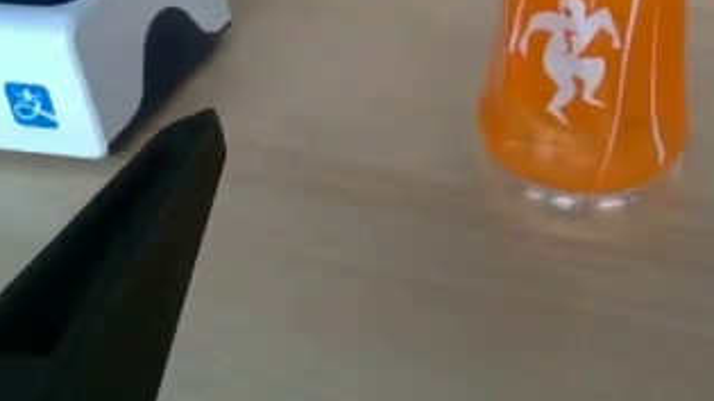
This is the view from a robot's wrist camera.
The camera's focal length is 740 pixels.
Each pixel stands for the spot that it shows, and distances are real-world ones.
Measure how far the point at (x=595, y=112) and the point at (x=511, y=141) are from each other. 3.3cm
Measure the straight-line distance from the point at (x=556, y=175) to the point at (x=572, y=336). 4.8cm
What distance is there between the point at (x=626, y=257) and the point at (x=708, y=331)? 3.5cm
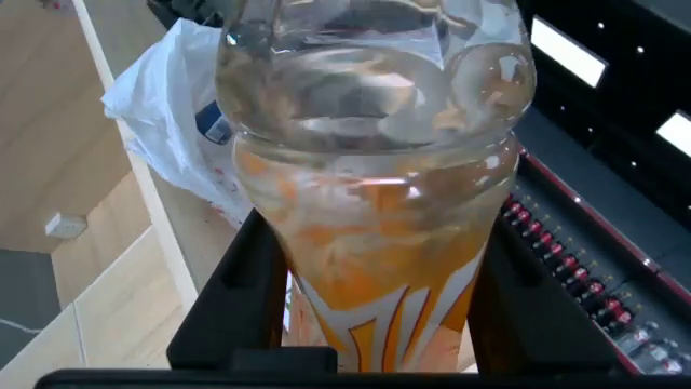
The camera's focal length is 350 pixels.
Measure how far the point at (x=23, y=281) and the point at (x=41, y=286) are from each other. 5.0cm
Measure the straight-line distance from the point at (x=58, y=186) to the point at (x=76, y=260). 26.3cm
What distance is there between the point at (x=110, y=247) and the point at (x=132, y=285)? 97.3cm
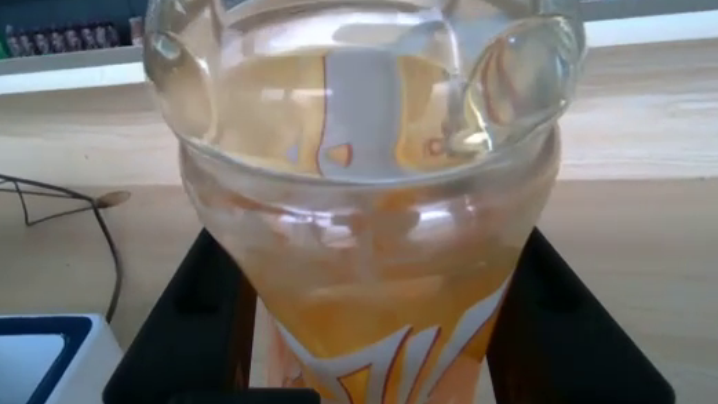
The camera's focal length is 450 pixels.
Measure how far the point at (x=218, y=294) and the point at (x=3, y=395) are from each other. 21.6cm
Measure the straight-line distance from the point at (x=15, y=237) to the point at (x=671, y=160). 71.3cm
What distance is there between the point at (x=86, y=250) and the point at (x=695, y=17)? 54.9cm
